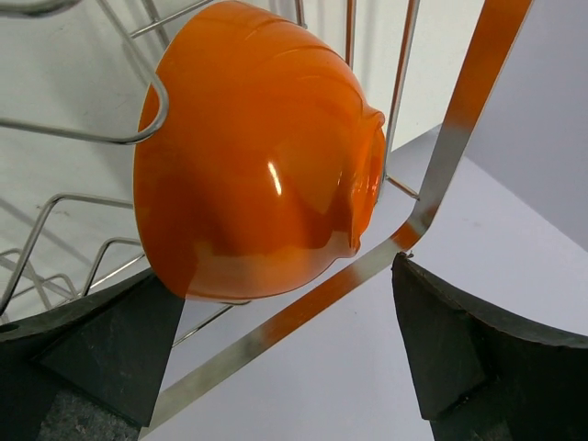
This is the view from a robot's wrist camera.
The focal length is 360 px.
**Question:** Checking: how far is the surface at column 250, row 231 from the surface at column 349, row 330? In centimetres, please. Digits only.
**Answer:** 24.9

**Question:** When you look at this photo, can you tell me which of the two, the surface at column 250, row 231 or the surface at column 484, row 350, is positioned farther away from the camera that took it?
**Answer:** surface at column 250, row 231

**Question:** From the camera's point of view, which is nearer: the surface at column 307, row 60 or the surface at column 349, row 330?
**Answer:** surface at column 307, row 60

**Question:** Looking at this photo, would you say the surface at column 428, row 148 is nearer to the camera than the surface at column 141, row 347?
**Answer:** No

**Question:** What is the distance between the camera and the surface at column 447, row 419? In centimetres, please. Digits only.
**Answer:** 9.1

